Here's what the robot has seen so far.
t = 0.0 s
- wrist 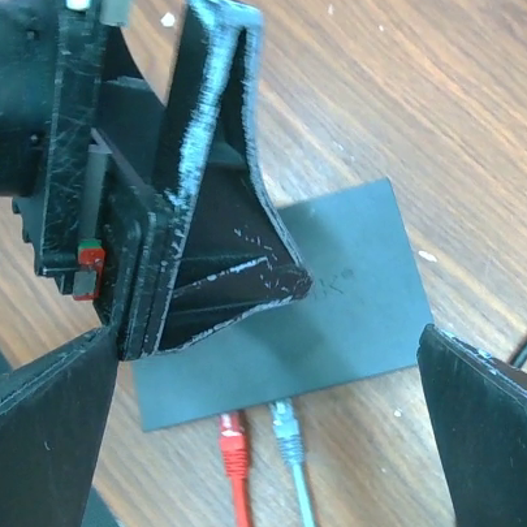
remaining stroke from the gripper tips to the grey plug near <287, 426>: 3 centimeters.
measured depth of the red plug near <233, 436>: 27 centimeters.
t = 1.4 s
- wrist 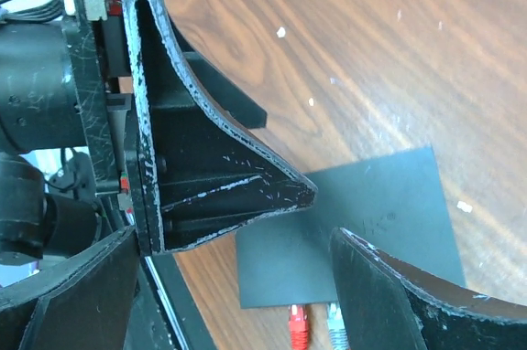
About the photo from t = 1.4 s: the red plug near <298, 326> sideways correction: 4 centimeters right.
